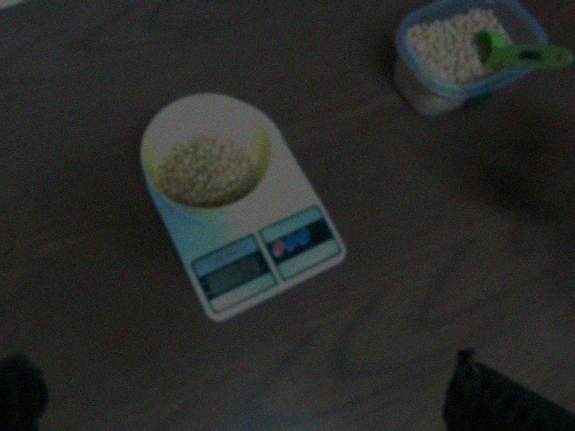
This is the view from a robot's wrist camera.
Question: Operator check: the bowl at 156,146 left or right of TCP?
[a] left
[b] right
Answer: a

